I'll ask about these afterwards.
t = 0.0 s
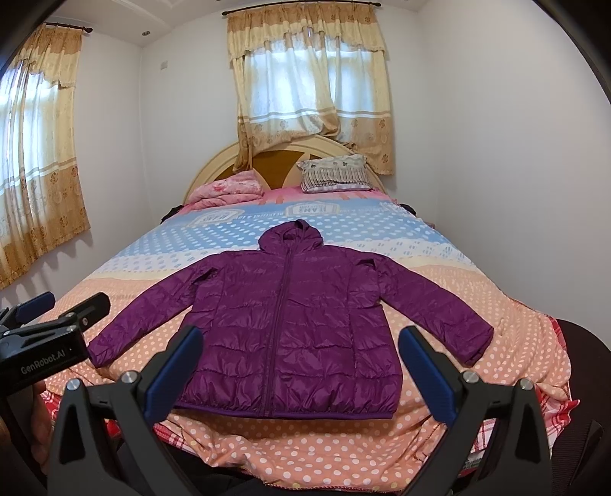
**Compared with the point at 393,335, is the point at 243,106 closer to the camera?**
no

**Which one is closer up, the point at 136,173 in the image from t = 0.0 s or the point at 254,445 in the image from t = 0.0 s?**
the point at 254,445 in the image from t = 0.0 s

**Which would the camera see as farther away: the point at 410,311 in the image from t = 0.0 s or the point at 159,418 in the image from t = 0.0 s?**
the point at 410,311 in the image from t = 0.0 s

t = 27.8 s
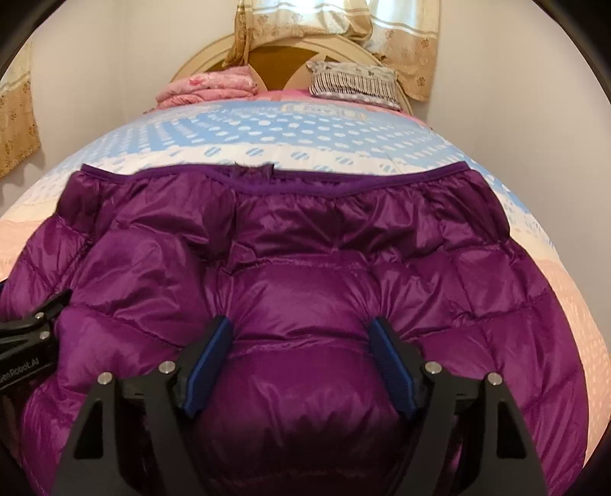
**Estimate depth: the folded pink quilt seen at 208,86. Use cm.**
about 93.1 cm

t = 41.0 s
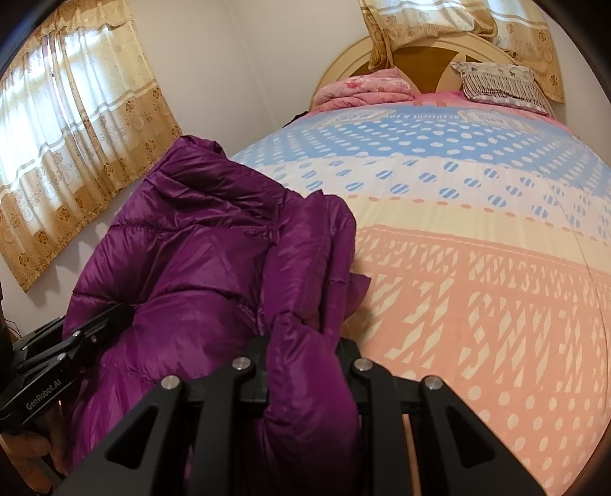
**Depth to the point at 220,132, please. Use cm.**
about 163.5 cm

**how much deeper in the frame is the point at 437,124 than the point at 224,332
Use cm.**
about 40.8 cm

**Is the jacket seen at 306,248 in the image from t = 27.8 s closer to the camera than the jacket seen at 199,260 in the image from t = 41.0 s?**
no

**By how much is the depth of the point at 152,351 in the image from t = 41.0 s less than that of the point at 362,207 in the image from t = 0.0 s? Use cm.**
120.1 cm

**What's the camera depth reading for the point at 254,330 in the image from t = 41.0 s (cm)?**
about 10.9 cm

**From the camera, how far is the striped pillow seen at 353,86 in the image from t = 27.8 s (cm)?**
about 107.5 cm

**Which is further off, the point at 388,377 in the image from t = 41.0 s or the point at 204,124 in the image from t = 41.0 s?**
the point at 204,124 in the image from t = 41.0 s

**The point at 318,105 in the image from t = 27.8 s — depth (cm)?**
about 81.4 cm

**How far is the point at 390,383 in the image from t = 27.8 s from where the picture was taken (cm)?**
about 7.6 cm

